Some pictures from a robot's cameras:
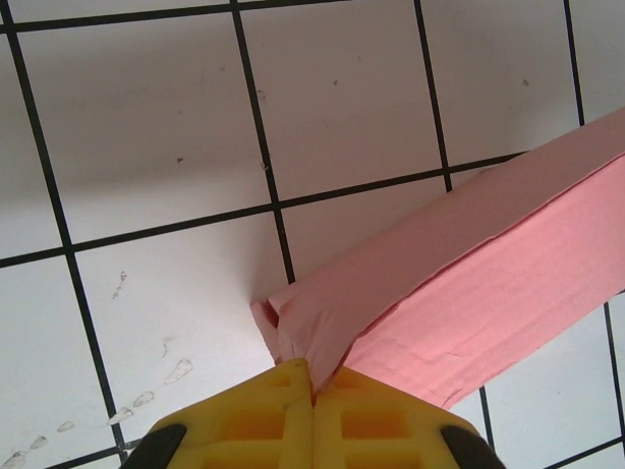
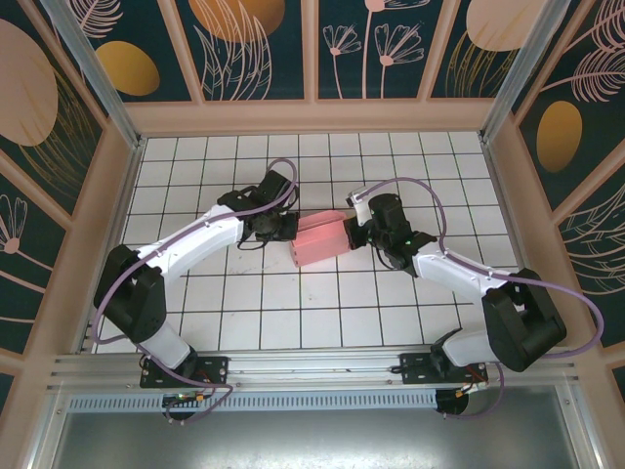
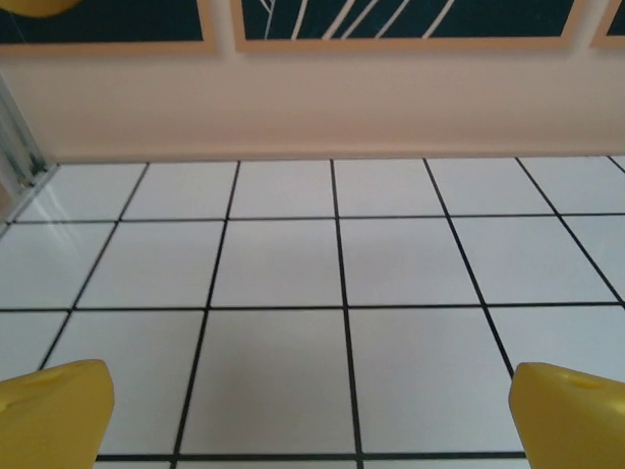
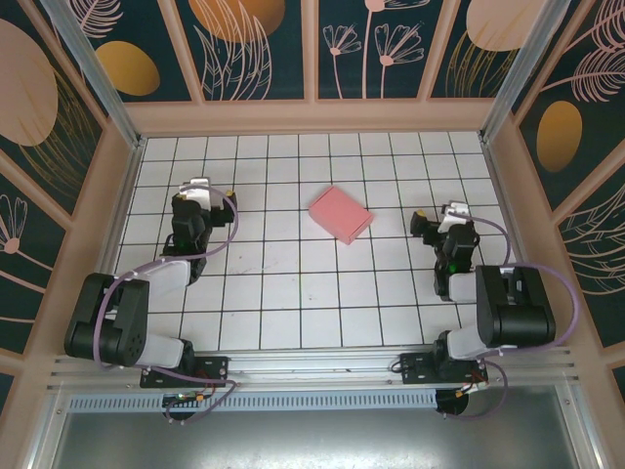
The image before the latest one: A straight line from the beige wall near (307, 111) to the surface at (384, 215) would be 15.5 cm long.
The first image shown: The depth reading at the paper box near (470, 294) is 12.9 cm.
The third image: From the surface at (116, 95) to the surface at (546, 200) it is 45.1 cm.
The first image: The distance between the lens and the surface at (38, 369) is 18.2 cm.
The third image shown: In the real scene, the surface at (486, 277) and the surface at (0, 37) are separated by 50.2 cm, point to point.
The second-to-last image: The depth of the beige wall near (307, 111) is 44.0 cm.
